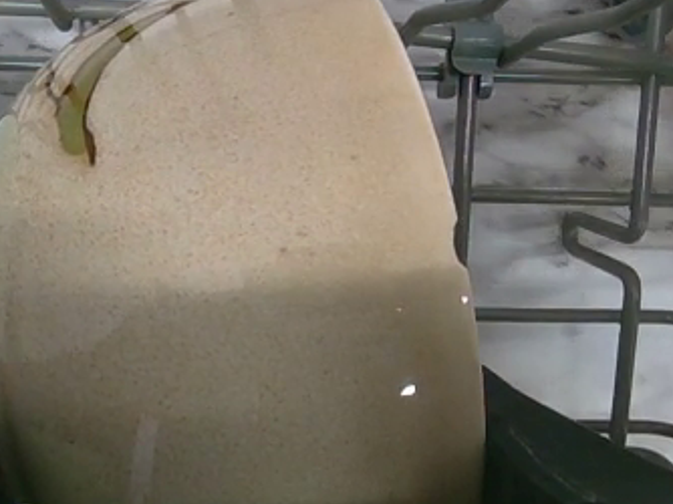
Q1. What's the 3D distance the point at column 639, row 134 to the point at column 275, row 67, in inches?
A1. It's about 6.5 inches.

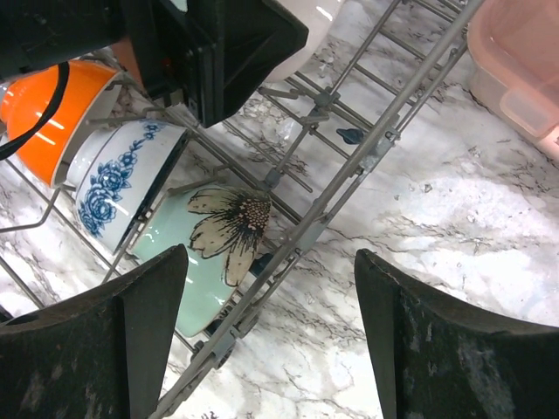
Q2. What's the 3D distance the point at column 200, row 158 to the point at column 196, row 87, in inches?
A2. It's about 8.0 inches.

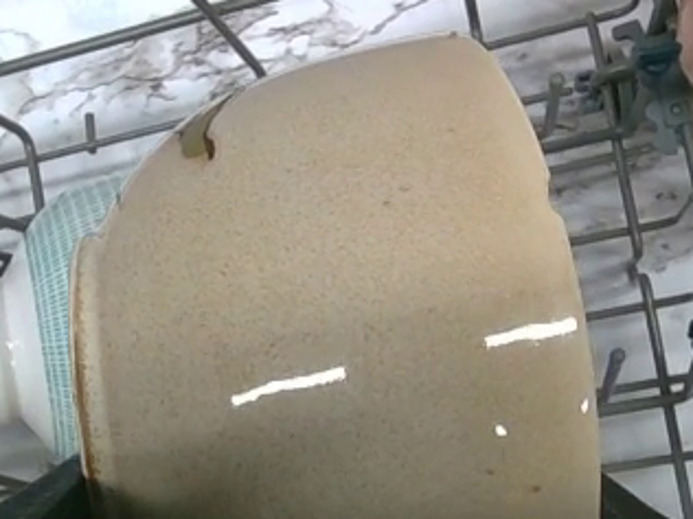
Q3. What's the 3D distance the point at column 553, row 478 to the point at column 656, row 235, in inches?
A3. It's about 11.3 inches.

